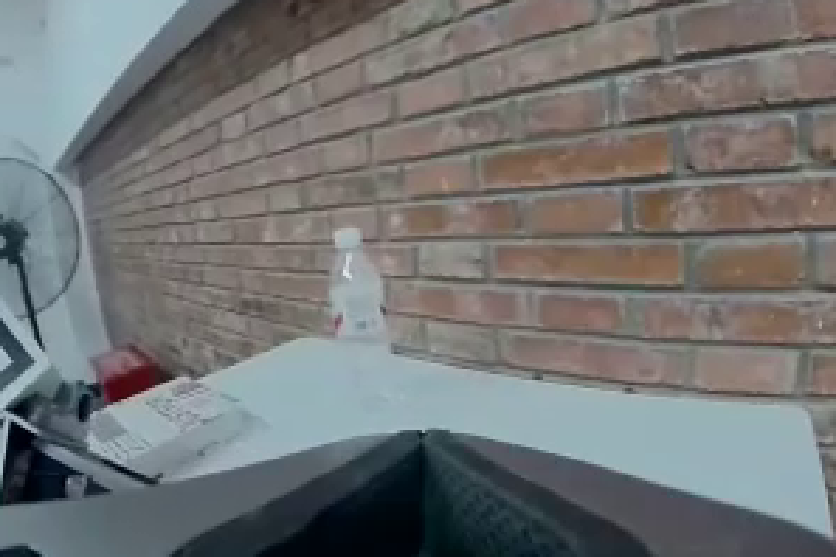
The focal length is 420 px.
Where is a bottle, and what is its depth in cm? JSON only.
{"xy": [358, 319], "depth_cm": 48.9}
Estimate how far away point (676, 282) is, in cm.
41.4
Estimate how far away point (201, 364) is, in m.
1.252
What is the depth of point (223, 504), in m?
0.069
